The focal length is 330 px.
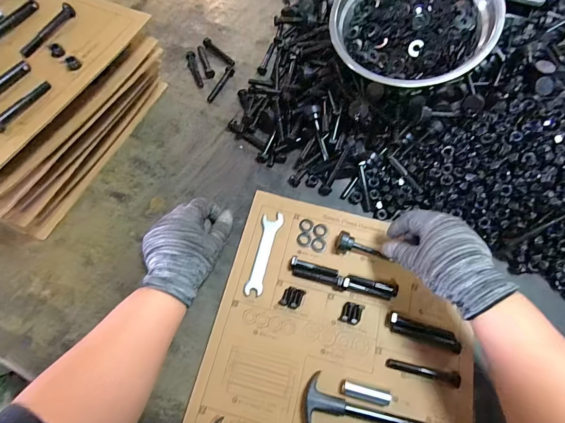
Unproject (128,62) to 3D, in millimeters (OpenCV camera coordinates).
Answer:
(-210, -204, 442)

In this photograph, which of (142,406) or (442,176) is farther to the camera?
(442,176)

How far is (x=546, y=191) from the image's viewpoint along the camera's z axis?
0.42 meters

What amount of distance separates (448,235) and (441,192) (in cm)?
13.4

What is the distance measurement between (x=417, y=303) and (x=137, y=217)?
38.7cm

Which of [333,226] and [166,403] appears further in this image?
[333,226]

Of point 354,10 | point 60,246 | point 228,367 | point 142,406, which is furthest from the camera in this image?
point 354,10

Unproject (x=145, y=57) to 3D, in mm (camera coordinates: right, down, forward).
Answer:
(-194, -217, 458)

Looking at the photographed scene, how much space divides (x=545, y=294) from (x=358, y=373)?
264 millimetres

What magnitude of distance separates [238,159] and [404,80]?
10.20 inches

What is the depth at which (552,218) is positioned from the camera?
425 mm

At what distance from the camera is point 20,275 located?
0.41 meters

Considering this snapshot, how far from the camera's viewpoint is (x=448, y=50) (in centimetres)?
44.8

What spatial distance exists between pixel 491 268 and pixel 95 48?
1.697 feet

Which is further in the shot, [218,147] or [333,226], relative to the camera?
[218,147]

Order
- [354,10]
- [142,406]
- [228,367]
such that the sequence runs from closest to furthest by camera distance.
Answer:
[142,406] < [228,367] < [354,10]

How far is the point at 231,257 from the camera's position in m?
0.43

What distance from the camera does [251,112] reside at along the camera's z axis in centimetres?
51.0

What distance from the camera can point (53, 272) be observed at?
0.42m

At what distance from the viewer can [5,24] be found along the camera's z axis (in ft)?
1.36

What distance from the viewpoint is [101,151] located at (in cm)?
47.7

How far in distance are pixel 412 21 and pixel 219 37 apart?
326mm

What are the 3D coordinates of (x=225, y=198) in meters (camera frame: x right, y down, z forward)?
(-0.082, -0.018, 0.471)
